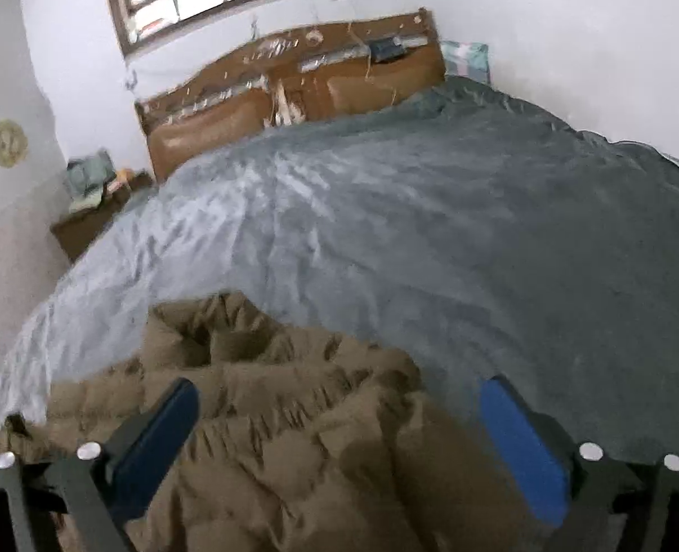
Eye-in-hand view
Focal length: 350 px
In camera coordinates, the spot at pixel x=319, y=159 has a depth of 45 inches.
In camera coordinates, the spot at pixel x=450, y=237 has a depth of 21 inches.
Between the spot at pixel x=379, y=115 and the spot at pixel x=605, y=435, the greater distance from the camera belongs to the spot at pixel x=379, y=115.
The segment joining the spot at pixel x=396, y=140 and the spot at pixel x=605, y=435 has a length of 43 inches.
